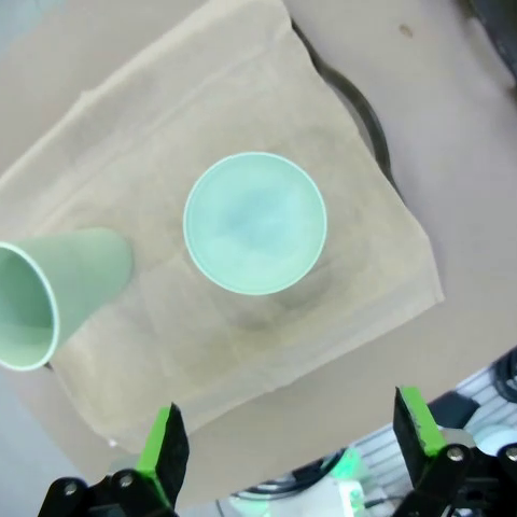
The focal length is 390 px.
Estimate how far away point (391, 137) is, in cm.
34.0
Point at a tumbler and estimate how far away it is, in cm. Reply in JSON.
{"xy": [35, 296], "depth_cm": 29.7}
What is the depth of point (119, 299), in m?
0.374
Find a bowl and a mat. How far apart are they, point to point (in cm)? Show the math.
Bowl: pixel (254, 222), depth: about 33.8 cm
Mat: pixel (180, 119), depth: about 33.7 cm
Offset in the image plane: about 11.9 cm
Depth offset = 33.8 - 33.7 = 0.1 cm
Total distance = sqrt(offset in the image plane^2 + depth offset^2) = sqrt(11.9^2 + 0.1^2) = 11.9 cm
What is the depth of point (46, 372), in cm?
40.8
